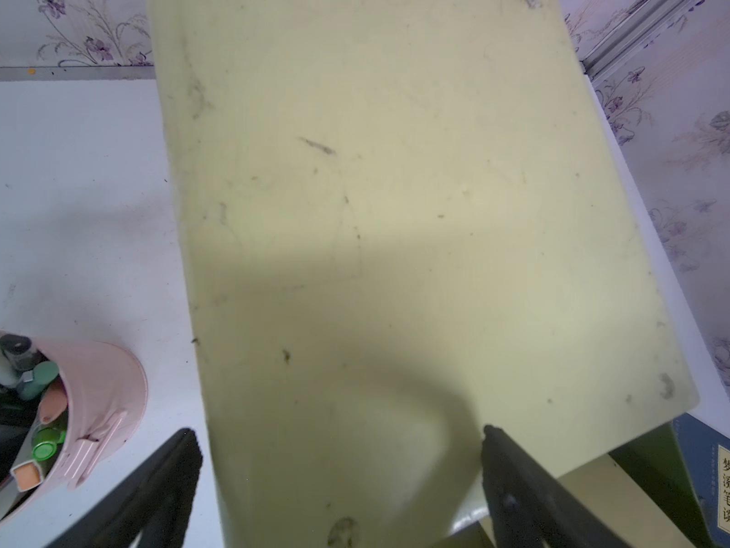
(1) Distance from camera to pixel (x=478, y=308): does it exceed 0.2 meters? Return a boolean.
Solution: false
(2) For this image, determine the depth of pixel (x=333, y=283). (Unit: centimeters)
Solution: 9 centimeters
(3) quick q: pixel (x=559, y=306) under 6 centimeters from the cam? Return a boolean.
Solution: false
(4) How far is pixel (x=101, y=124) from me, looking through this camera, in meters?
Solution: 0.29 meters
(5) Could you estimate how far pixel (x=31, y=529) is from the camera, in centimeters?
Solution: 22 centimeters
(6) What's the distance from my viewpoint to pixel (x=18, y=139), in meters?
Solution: 0.27 meters
